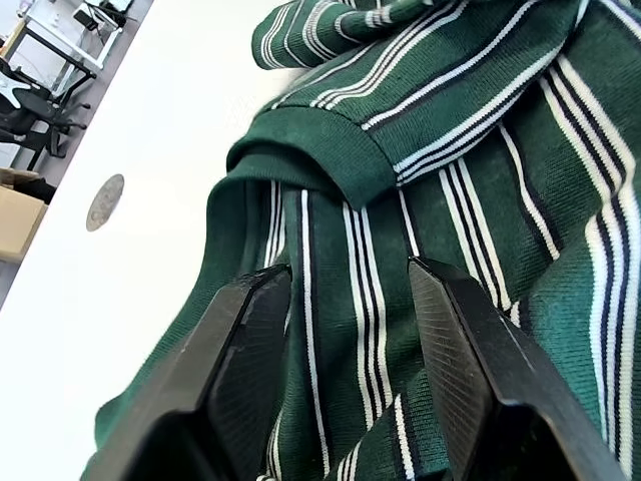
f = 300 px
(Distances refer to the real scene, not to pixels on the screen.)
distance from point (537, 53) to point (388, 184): 2.8 in
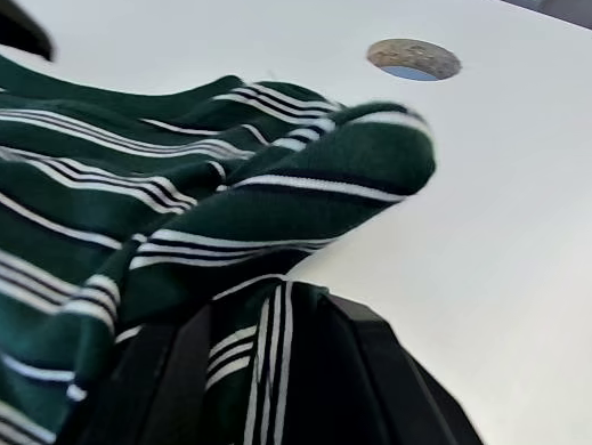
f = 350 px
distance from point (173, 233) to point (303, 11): 9.7 in
